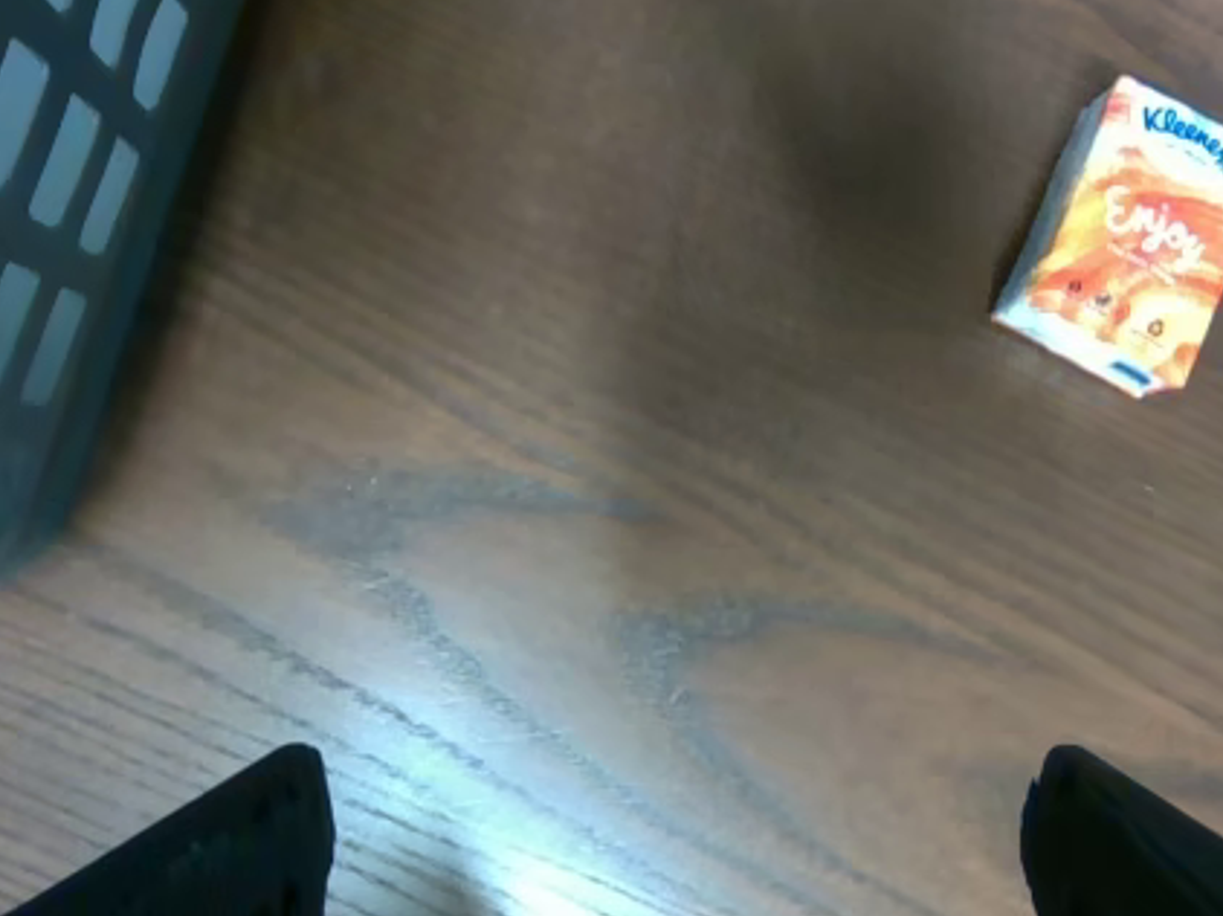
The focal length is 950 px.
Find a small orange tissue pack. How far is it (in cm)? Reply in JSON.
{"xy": [1120, 276], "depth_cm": 24.7}
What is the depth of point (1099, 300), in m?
0.248
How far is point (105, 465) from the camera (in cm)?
25.6
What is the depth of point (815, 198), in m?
0.276
